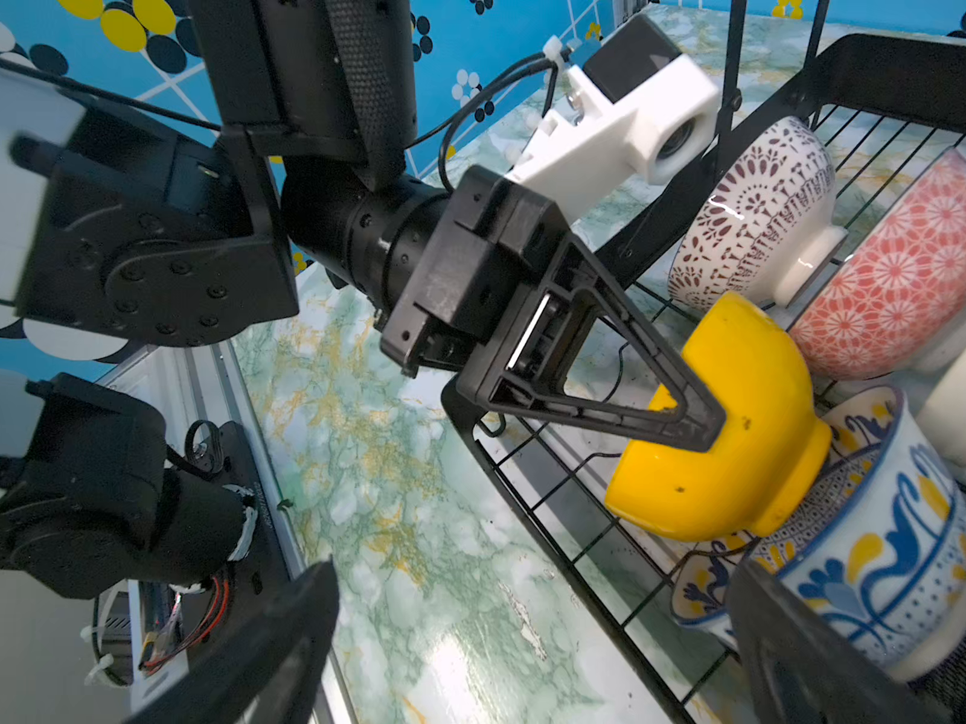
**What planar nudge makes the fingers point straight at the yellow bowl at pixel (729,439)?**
Go 0.070 m right and 0.001 m up.

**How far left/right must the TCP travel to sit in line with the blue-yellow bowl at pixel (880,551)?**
Probably 0.100 m right.

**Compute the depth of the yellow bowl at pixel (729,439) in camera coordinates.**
Around 0.140 m.

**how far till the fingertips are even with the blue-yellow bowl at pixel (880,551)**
0.017 m forward.

